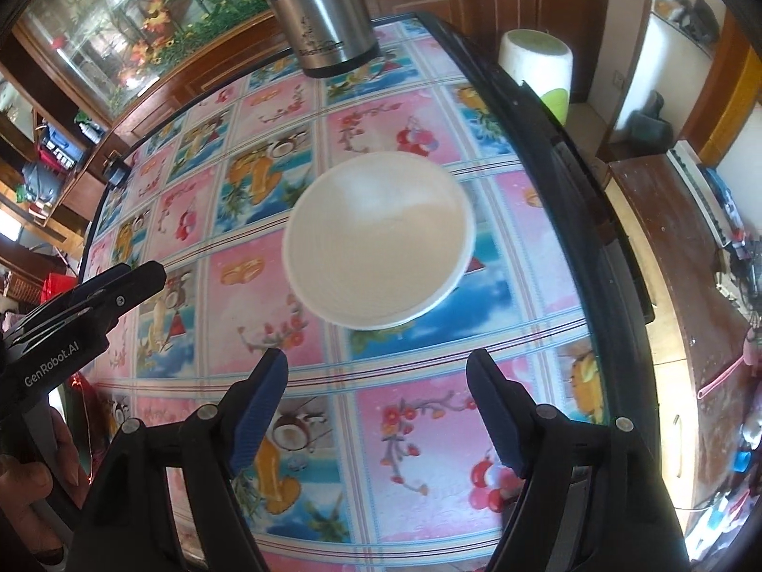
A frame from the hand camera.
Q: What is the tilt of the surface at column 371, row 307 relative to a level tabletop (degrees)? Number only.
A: 57
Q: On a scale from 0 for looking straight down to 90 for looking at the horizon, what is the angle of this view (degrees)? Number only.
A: 22
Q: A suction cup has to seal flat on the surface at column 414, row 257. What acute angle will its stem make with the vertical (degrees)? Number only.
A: 9
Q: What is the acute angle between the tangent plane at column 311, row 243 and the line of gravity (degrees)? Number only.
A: 40
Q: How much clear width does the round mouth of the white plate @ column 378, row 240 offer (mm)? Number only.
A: 116
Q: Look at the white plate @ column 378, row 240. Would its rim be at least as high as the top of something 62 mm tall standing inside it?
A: no
